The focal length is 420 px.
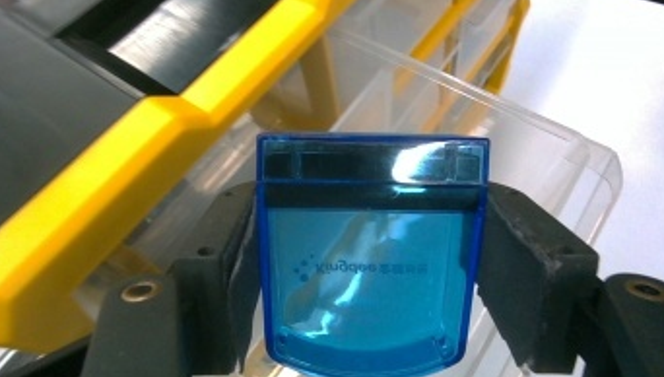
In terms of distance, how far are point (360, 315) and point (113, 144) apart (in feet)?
0.25

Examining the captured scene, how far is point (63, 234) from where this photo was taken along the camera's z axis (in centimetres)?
10.0

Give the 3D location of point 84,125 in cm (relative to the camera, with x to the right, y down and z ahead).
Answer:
(-6.8, -1.7, 11.4)

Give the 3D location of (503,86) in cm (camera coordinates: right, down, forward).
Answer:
(20.0, -11.8, 49.0)

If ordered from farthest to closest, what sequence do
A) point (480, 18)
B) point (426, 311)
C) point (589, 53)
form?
1. point (589, 53)
2. point (480, 18)
3. point (426, 311)

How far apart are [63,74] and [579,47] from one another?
553 mm

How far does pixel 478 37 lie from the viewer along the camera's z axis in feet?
1.04

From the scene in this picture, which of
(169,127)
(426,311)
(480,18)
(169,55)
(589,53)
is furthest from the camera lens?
(589,53)

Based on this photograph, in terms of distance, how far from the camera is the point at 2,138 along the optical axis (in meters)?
0.12

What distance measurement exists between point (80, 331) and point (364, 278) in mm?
72

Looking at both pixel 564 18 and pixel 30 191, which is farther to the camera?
pixel 564 18

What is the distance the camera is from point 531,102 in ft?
1.56

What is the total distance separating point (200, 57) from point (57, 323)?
0.09m

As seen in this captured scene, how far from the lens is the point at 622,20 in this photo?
518mm

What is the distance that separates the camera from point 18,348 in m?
0.10

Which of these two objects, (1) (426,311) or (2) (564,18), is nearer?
(1) (426,311)

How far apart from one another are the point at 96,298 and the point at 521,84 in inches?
19.65

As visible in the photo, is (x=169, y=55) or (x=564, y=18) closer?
(x=169, y=55)

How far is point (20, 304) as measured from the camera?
0.10 m

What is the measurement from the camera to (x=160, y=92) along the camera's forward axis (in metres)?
0.12

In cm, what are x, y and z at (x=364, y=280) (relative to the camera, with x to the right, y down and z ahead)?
(0.7, 2.0, 9.0)

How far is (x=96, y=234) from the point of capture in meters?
0.10

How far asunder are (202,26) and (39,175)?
0.07m
